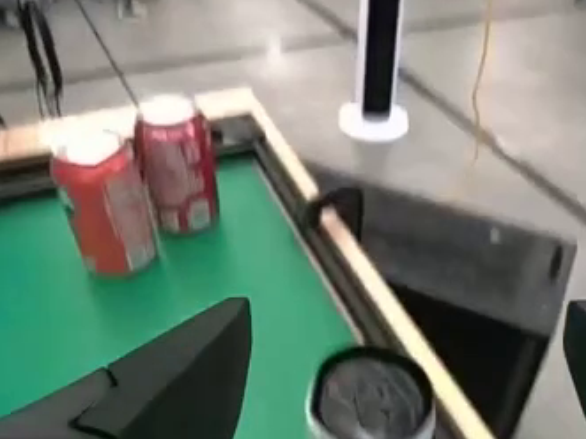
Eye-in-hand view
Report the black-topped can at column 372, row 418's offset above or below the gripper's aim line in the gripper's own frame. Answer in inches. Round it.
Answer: 4 down
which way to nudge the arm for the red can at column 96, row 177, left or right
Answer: left
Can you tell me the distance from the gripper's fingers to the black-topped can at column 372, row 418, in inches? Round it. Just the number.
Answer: 6
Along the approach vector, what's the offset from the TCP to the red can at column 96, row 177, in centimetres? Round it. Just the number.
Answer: 33
